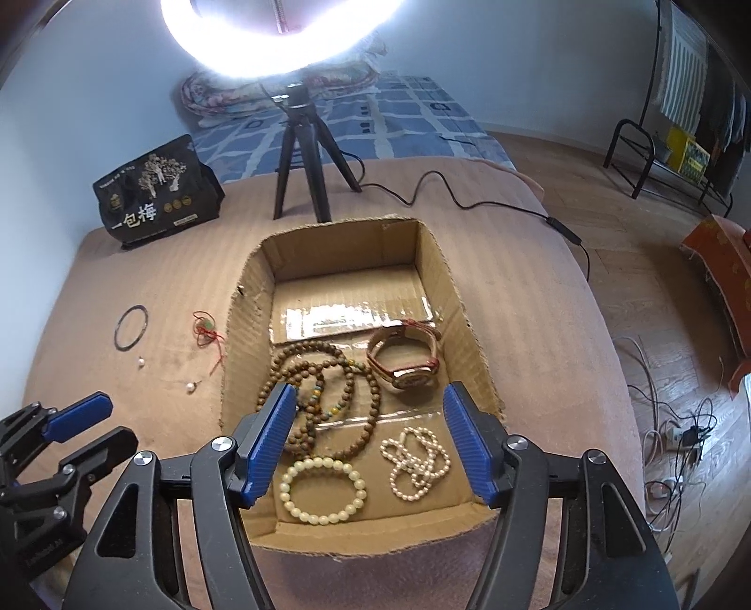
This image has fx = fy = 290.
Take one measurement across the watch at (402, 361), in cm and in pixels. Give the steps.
Actual size: about 5.9 cm
Edges: (401, 389), (404, 320)
Size in pixels = sqrt((404 - 401)^2 + (389 - 320)^2) = 69 px
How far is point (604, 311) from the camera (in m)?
0.623
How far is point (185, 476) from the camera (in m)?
0.061
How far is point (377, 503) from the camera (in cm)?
18.0
